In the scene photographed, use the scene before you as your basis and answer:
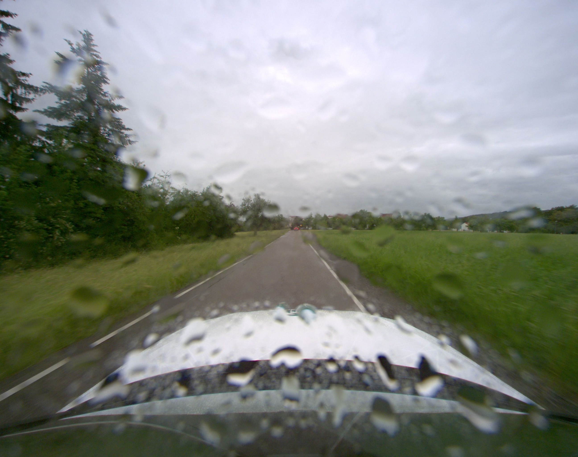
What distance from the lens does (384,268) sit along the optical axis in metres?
6.59

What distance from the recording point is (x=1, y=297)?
456cm

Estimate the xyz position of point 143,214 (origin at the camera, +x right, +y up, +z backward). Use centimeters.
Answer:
(-1149, 92, -1662)

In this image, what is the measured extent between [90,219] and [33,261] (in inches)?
118

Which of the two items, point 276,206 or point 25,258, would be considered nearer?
point 25,258

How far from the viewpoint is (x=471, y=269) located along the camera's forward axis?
17.5ft

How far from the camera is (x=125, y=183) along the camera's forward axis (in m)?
15.3

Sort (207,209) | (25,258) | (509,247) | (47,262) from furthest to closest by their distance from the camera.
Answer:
(207,209)
(47,262)
(25,258)
(509,247)

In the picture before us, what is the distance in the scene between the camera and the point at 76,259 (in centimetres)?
1188

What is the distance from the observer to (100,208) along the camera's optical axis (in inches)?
494

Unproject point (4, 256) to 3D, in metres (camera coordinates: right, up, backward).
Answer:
(-12.09, -1.19, -9.07)

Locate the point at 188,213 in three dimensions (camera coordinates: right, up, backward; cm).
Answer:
(-1145, 149, -2370)

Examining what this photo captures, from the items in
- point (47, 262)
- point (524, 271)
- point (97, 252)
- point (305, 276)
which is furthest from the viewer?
point (97, 252)

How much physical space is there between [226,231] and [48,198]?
1006 inches

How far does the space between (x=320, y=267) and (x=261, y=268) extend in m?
2.42

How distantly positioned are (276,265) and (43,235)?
442 inches

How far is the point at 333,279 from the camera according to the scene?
21.8 feet

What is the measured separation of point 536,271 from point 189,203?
26.2 meters

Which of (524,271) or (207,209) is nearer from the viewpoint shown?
(524,271)

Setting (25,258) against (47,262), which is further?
(47,262)

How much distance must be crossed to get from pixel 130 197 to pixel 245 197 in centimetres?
2874

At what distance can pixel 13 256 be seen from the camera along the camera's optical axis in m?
9.33

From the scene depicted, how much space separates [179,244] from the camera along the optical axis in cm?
2235
